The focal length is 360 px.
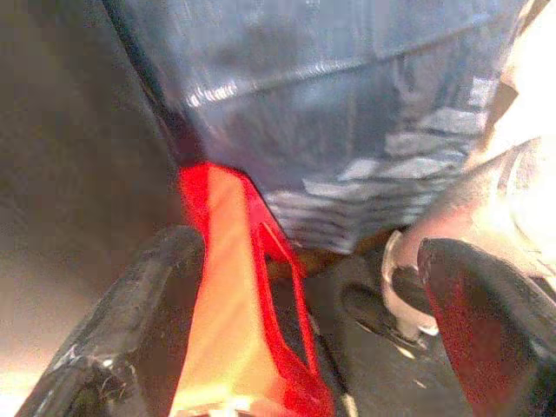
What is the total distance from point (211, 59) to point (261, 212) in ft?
0.697

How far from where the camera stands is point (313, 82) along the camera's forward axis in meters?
0.364

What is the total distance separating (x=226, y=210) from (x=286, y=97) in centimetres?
13.5

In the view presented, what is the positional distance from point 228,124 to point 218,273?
0.163 metres

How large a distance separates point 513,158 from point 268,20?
230mm

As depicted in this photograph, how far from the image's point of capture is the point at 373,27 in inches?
12.92

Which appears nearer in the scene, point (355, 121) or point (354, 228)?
point (355, 121)

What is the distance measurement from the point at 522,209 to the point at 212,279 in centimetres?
25.1

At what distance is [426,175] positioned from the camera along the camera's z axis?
0.506m

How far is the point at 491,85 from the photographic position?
40.8 cm

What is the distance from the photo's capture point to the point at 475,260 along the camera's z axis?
0.080 m

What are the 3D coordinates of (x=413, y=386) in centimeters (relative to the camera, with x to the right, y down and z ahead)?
(23.0, 31.0, 61.2)

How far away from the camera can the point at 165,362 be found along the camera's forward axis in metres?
0.069

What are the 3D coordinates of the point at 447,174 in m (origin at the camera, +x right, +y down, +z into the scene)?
(0.241, -0.049, 0.510)

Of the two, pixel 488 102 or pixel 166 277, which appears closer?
pixel 166 277

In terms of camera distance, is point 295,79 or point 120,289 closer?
point 120,289

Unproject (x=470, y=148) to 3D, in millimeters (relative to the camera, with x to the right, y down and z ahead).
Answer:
(257, -80, 478)

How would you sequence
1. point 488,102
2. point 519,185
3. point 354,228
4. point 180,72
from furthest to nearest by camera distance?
point 354,228
point 488,102
point 180,72
point 519,185

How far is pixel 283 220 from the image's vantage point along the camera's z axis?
570 millimetres

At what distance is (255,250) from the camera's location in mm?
356

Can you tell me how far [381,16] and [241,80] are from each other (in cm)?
14.3

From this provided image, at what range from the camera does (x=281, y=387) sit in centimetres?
30.1

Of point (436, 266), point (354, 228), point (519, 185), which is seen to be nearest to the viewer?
point (436, 266)
